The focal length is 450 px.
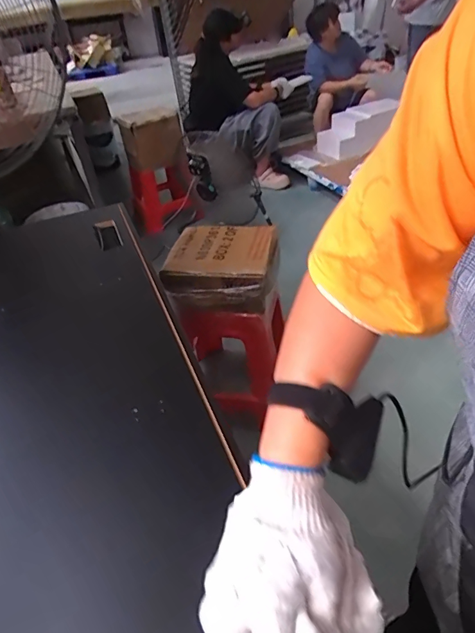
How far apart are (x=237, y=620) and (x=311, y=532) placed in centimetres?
7.6

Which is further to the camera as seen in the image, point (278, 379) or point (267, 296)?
point (267, 296)

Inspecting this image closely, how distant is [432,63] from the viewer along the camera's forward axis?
0.856 ft

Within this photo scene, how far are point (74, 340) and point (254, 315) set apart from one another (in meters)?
0.502

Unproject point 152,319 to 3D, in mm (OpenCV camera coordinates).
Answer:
(-216, 7, 1143)

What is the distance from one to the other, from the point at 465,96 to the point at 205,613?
0.373 m

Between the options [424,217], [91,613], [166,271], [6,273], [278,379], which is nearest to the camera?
[424,217]

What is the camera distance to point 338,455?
14.52 inches

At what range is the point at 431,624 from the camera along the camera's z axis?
81.7 cm

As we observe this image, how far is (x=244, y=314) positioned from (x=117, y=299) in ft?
1.239

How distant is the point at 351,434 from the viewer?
0.376 meters

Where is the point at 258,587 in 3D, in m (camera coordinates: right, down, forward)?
(0.014, 0.185, 0.308)

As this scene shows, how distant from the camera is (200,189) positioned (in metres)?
2.666

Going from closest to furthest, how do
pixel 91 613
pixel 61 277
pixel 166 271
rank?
1. pixel 91 613
2. pixel 61 277
3. pixel 166 271

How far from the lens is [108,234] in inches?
39.81

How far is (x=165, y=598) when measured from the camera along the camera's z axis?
840mm

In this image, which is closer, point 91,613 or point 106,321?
point 91,613

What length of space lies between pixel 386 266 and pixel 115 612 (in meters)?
0.814

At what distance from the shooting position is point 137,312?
111.3cm

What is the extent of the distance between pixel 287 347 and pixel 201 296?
931 millimetres

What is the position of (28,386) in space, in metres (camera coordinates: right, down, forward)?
(-0.448, 0.149, 0.965)

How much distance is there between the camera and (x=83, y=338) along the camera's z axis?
104.7 cm

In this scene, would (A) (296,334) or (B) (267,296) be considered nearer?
(A) (296,334)
